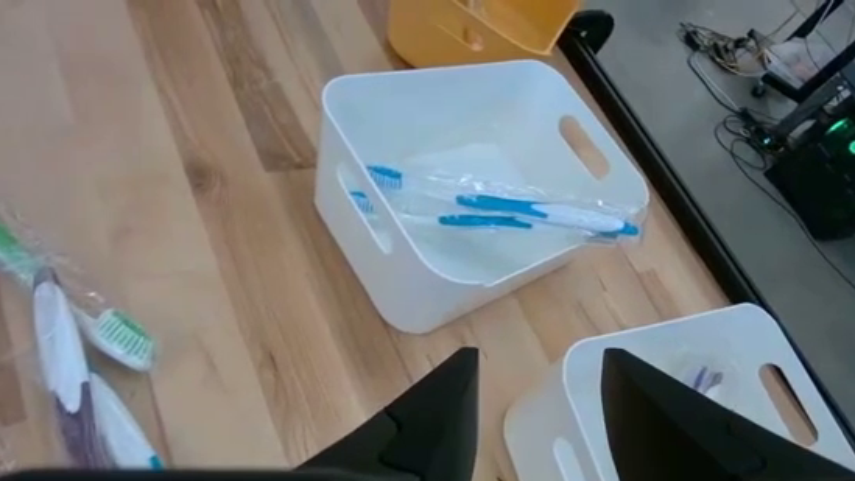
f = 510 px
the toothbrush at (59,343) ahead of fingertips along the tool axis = 9.7 centimetres
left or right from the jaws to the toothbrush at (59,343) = left
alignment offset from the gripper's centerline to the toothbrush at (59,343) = left: 19.8 centimetres and down: 4.5 centimetres
